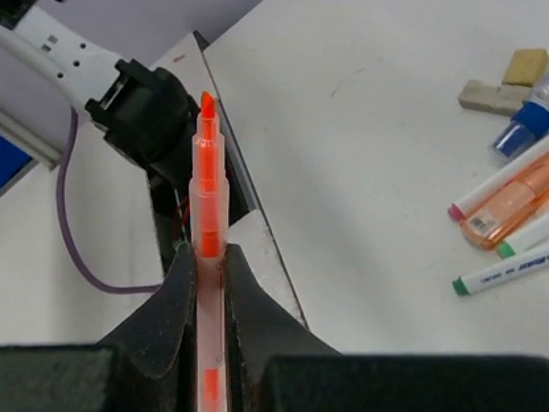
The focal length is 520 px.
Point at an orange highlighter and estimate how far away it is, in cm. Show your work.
Location: (517, 200)
Edge pixels: (508, 181), (535, 212)
Size in pixels = sqrt((535 - 508)^2 + (212 - 181)^2) = 41 px
Physical size ≈ 2.5 cm
Distance = focal length * physical size / size in pixels = 520 * 2.5 / 41 = 31.7 cm
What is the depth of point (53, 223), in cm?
74.1
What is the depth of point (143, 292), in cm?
53.2
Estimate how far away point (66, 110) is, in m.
0.815
